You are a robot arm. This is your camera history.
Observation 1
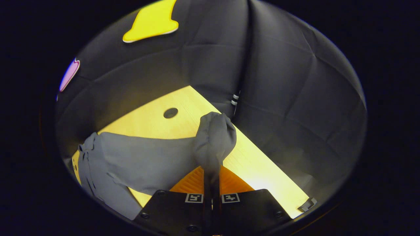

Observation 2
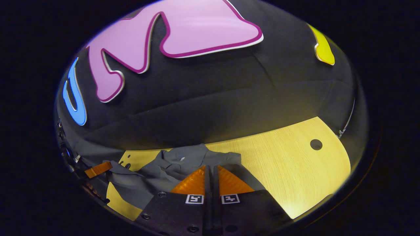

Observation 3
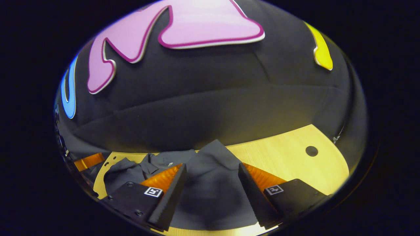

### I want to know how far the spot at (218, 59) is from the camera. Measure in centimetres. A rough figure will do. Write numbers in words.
fourteen centimetres

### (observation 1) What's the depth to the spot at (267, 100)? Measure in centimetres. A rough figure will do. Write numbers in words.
forty centimetres

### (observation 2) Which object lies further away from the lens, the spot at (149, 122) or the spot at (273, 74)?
the spot at (149, 122)

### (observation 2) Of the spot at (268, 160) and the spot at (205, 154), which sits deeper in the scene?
the spot at (205, 154)

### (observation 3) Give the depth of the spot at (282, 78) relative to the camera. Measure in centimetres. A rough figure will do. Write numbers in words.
seventeen centimetres

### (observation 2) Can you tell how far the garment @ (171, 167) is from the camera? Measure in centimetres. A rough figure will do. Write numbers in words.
thirty-five centimetres

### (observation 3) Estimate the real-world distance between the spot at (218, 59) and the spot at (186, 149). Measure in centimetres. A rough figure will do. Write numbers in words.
thirty-three centimetres

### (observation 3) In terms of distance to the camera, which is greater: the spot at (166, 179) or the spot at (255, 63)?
the spot at (255, 63)

